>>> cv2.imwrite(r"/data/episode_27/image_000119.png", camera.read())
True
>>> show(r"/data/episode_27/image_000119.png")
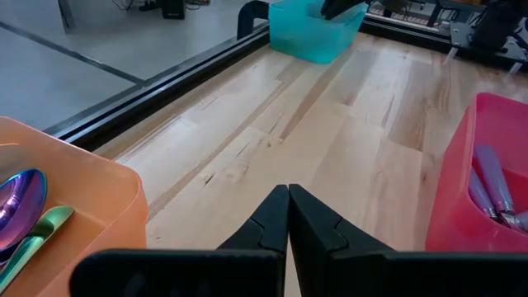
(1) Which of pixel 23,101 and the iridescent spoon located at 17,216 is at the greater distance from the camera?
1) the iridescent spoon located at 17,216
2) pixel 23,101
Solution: 2
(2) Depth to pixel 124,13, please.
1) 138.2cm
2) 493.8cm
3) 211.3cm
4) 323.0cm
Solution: 4
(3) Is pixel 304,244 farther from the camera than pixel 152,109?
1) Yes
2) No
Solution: 2
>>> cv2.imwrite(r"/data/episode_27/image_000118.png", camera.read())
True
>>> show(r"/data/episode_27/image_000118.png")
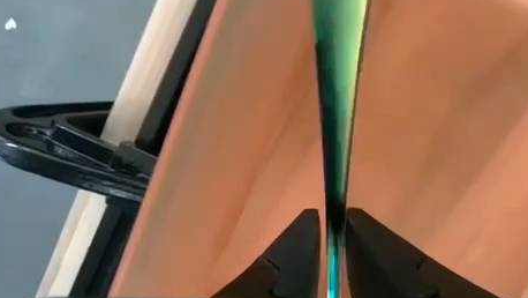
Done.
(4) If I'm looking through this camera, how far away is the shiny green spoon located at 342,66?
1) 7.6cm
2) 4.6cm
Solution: 1
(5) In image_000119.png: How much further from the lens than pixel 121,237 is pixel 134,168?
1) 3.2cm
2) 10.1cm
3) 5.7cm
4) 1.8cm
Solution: 2
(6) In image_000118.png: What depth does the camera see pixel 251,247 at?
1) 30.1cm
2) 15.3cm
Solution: 2
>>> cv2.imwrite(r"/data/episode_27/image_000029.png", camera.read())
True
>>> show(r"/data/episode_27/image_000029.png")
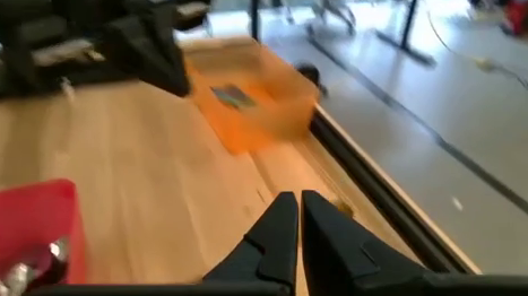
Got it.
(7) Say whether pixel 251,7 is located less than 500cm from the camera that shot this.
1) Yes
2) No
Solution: 1
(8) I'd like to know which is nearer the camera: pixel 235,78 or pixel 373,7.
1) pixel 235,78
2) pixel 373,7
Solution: 1
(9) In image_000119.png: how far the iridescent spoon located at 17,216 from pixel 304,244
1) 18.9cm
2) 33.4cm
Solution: 1
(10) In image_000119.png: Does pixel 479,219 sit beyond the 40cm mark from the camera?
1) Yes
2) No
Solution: 2
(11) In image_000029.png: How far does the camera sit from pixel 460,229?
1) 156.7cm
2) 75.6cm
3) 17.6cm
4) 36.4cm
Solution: 1
